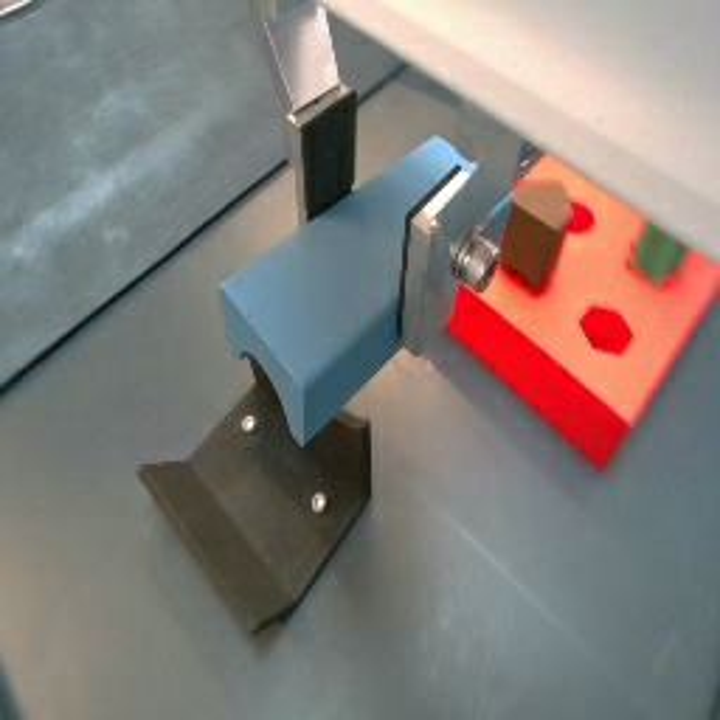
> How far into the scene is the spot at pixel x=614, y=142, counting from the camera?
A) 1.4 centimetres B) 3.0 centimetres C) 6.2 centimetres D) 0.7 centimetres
C
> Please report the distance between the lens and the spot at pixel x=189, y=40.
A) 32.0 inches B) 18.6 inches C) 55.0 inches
B
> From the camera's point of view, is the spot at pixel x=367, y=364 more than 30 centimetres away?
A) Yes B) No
B
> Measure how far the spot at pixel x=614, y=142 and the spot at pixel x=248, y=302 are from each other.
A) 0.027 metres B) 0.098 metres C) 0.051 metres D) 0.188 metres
B
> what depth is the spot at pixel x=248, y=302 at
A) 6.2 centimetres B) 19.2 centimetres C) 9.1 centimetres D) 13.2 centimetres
D
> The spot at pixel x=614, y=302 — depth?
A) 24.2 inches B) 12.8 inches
B
